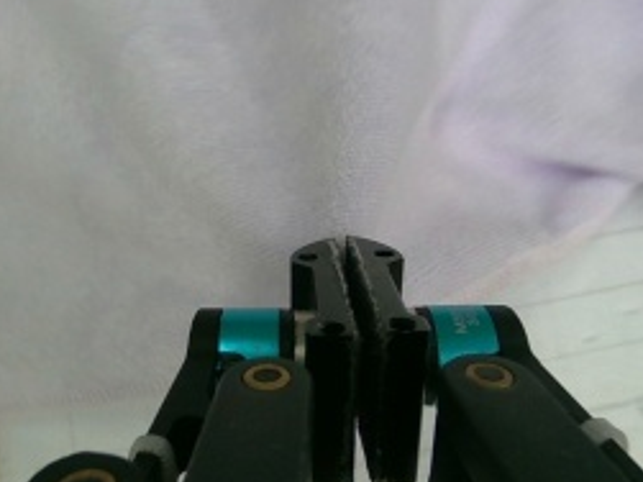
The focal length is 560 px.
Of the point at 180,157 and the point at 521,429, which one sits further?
the point at 180,157

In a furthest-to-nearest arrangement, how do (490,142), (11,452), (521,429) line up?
(490,142) > (11,452) > (521,429)

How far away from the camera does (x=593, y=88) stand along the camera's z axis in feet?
0.66

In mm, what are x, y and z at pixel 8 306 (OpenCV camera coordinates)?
(-101, 21, 172)

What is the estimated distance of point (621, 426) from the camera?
0.634ft

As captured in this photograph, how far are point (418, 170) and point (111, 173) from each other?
10.2 cm

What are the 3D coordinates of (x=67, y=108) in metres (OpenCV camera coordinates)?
(-0.084, -0.044, 0.180)

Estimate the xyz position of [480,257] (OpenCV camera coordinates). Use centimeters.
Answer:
(5.3, 0.6, 19.2)

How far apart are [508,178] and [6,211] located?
0.17 m

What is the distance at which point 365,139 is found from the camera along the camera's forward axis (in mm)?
173

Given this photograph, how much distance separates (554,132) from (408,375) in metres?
0.15

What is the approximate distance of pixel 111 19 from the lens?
0.18 meters

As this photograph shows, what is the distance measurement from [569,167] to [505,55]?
0.04 metres

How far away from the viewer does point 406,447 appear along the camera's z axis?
0.08 metres

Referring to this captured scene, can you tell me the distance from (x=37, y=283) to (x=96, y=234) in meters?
0.03

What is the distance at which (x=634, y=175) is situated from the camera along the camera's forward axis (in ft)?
0.67

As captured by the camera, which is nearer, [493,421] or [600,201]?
[493,421]

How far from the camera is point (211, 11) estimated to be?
0.605 ft

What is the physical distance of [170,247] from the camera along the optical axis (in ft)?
0.58

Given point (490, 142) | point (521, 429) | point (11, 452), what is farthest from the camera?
point (490, 142)

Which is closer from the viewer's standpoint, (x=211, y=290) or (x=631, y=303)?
(x=211, y=290)

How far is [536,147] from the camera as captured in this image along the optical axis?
198mm

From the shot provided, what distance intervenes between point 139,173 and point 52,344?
62 mm
